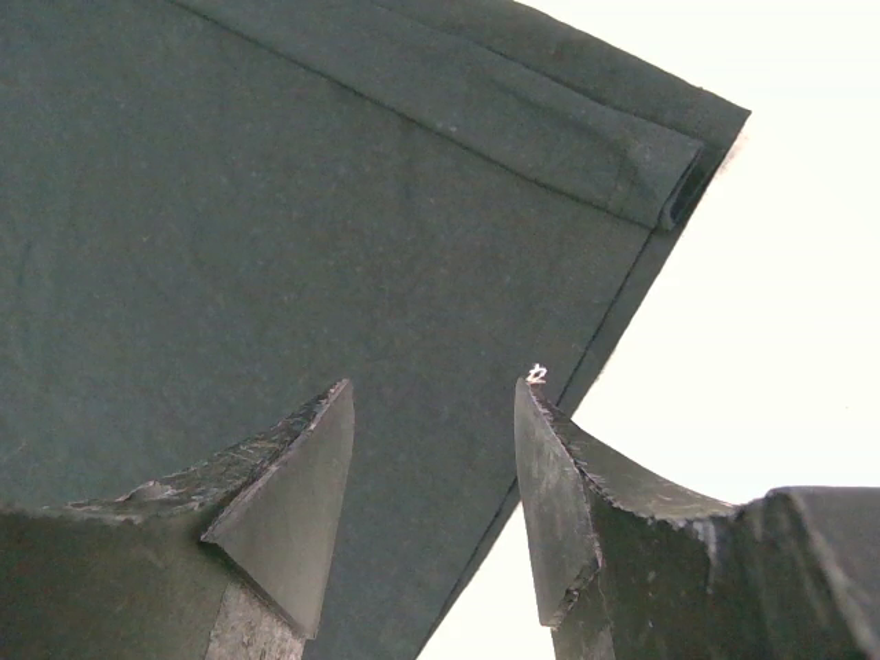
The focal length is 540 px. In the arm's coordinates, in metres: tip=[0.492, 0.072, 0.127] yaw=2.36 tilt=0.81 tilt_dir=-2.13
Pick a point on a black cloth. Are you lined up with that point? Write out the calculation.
Black cloth: at (267, 200)
Where the gripper would land if it went straight down: (496, 344)
Gap right in the picture ≈ -0.119 m
Gap up in the picture ≈ 0.072 m
Picture right, in the arm's axes = (cos(yaw), sin(yaw)) = (cos(2.36), sin(2.36)) = (-0.710, 0.704)
Picture up, in the arm's axes = (-sin(yaw), cos(yaw)) = (-0.704, -0.710)
Move = gap right × picture right + gap up × picture up = -0.119 × (-0.710, 0.704) + 0.072 × (-0.704, -0.710) = (0.034, -0.135) m
New position = tip + move = (0.492, 0.072) + (0.034, -0.135) = (0.526, -0.063) m
Length of the move = √(0.034² + (-0.135)²) = 0.139 m
Lined up (within 0.02 m)? 0.139 ≥ 0.02, so no
